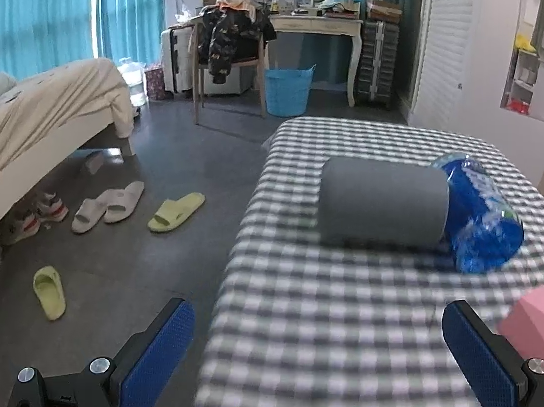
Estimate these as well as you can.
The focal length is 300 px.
### If a tool sweeps the grey cylinder at pixel 371,202 rightward in the camera image, does the grey cylinder at pixel 371,202 get closer to the blue bottle at pixel 485,232?
yes

### Which side of the grey cylinder at pixel 371,202 needs a block so the blue bottle at pixel 485,232 can't slide sideways into it, right or left, from the camera's view?
right

